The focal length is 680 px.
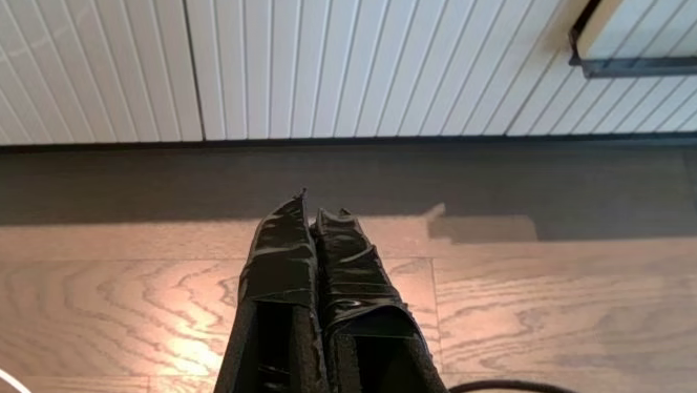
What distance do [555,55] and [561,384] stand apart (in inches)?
13.87

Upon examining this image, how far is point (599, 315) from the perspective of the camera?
805 mm

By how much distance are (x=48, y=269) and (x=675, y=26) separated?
2.127ft

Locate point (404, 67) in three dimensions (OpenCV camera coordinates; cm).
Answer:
(4.6, -10.9, 61.9)

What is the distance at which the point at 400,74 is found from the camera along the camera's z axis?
62.4 centimetres

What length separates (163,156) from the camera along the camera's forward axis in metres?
0.827

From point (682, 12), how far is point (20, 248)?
681 millimetres

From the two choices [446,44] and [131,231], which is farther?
[131,231]

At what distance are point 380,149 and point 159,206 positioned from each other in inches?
10.83

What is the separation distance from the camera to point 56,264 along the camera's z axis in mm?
753

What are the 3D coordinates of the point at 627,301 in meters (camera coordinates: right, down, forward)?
(0.306, 0.118, 0.816)

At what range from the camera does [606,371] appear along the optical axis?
778 millimetres

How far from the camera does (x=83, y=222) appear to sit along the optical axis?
0.779 m

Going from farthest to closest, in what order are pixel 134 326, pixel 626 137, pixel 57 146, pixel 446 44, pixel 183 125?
pixel 626 137 > pixel 57 146 > pixel 134 326 > pixel 183 125 > pixel 446 44

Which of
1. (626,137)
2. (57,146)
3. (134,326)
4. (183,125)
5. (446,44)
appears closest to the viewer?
(446,44)

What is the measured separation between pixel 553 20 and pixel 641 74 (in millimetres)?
104

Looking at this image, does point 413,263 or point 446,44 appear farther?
point 413,263

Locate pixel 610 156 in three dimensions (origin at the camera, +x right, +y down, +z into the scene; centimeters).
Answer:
(31.0, -4.6, 89.3)

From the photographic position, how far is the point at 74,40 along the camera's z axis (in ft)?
1.750

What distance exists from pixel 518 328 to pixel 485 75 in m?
0.298

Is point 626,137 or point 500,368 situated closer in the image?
point 500,368

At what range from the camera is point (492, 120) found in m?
0.713

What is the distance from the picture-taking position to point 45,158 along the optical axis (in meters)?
0.806
